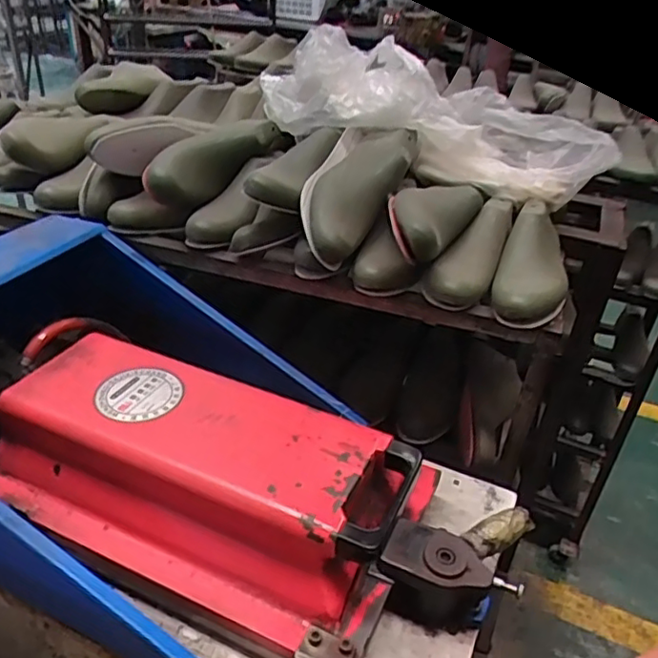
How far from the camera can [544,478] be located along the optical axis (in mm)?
1693

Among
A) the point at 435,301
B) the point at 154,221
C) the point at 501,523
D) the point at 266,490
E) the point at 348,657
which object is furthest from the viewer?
the point at 154,221

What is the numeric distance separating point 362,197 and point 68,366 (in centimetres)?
42.8

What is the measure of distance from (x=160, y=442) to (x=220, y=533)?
0.379 feet

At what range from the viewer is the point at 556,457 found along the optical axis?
65.92 inches

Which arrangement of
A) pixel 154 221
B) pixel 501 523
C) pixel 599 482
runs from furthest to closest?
pixel 599 482 → pixel 154 221 → pixel 501 523

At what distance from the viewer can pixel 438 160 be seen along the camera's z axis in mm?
948

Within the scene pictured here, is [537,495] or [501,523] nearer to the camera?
[501,523]

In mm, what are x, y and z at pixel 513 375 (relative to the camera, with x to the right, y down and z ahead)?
(324, 81, 1077)

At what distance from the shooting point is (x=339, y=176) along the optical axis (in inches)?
33.36

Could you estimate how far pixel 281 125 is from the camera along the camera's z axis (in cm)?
100.4

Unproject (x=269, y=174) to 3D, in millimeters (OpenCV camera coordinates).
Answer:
(-80, -208, 825)

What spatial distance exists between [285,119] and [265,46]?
4.519 feet

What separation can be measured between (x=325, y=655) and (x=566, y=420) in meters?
1.250

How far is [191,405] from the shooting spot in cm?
70.9

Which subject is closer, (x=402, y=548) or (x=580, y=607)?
(x=402, y=548)

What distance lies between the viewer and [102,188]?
36.19 inches

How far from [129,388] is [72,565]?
0.217m

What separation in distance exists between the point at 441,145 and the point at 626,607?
1.436 m

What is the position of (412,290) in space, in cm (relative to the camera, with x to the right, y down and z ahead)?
(10.8, -5.0, 79.1)

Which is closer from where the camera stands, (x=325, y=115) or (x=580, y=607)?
(x=325, y=115)

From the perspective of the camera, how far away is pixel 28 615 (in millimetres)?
645

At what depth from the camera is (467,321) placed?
0.805 meters
